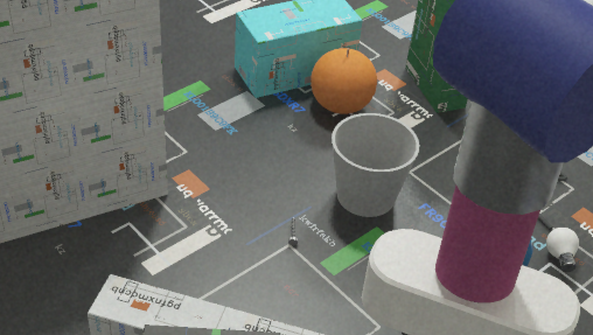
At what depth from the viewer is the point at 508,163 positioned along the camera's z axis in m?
0.412

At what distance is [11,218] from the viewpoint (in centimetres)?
83.7

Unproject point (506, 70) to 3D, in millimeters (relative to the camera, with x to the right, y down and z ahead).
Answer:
(89, -41, 382)

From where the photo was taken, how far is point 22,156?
796 millimetres

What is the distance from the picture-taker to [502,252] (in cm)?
44.7

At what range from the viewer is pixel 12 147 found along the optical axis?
0.784 meters

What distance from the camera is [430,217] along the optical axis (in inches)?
36.09

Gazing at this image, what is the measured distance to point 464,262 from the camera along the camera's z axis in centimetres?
45.7

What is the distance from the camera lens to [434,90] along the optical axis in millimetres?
1034

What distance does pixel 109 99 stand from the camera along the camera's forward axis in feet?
2.623
